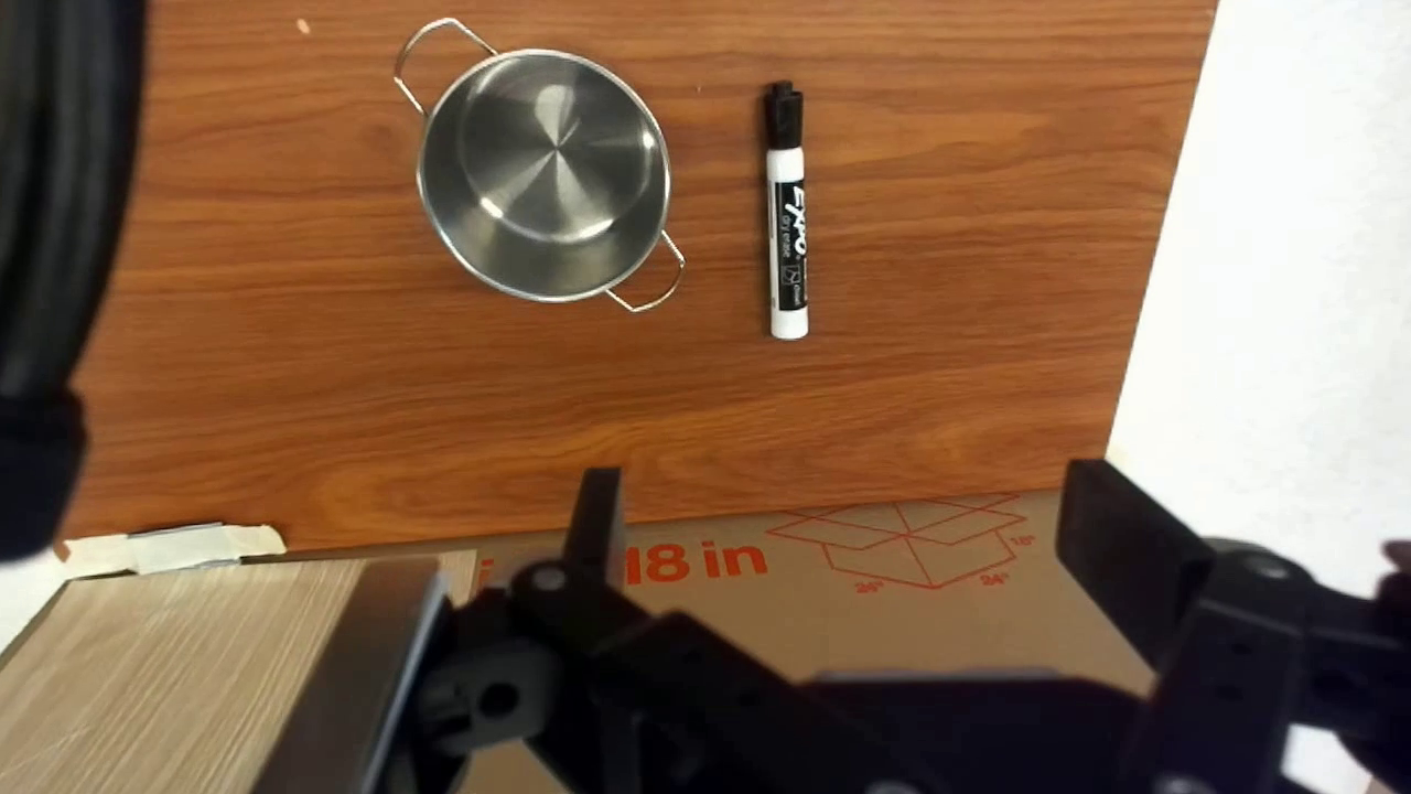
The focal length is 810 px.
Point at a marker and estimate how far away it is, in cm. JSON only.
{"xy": [781, 100], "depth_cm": 36.0}
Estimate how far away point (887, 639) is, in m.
0.394
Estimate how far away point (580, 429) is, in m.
0.439
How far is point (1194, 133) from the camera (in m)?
0.405
